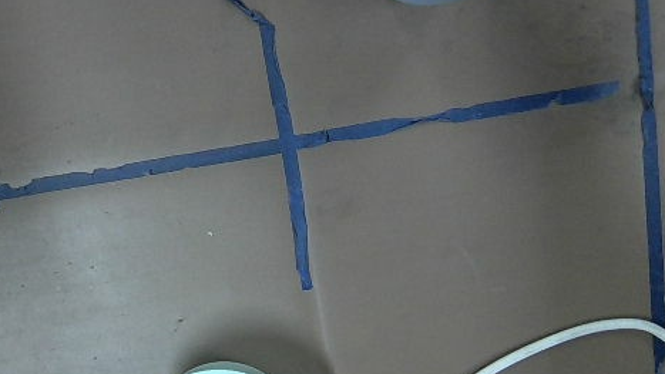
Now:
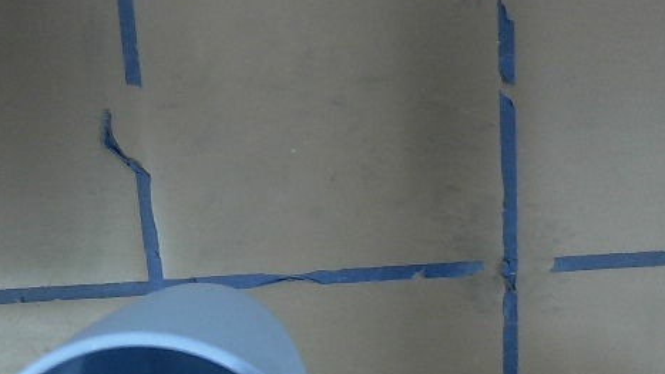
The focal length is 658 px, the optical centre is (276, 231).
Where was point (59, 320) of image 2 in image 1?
[189, 190]
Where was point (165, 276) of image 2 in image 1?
[296, 131]
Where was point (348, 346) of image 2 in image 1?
[487, 185]
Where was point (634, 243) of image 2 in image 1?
out of view
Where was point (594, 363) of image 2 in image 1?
out of view
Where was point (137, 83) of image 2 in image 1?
out of view
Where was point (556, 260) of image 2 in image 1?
out of view
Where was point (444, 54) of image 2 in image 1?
out of view
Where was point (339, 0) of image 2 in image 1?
out of view
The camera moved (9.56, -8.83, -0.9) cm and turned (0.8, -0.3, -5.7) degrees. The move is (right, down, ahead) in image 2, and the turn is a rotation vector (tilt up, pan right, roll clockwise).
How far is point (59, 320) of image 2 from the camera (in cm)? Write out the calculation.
Same point in image 1: (189, 190)
Lens distortion: small
Corrected for the turn = (189, 190) rotated by (-0.8, 0.3, 5.7) degrees = (197, 191)
Parallax in x = 197 - 59 = 138 px
Pixels from centre = 197 - 276 = -79 px
Depth = (focal length * move right - pixels from centre * move ahead) / parallax = (658 * 9.56 - (-79) * (-0.9)) / 138 = (6290.48 - 71.1) / 138 = 6219.38 / 138 = 45.1 cm
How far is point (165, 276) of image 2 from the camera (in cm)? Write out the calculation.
Same point in image 1: (296, 131)
Lens distortion: small
Corrected for the turn = (296, 131) rotated by (-0.8, 0.3, 5.7) degrees = (309, 143)
Parallax in x = 309 - 165 = 144 px
Pixels from centre = 309 - 276 = 33 px
Depth = (focal length * move right - pixels from centre * move ahead) / parallax = (658 * 9.56 - 33 * (-0.9)) / 144 = (6290.48 - (-29.7)) / 144 = 6320.18 / 144 = 43.9 cm
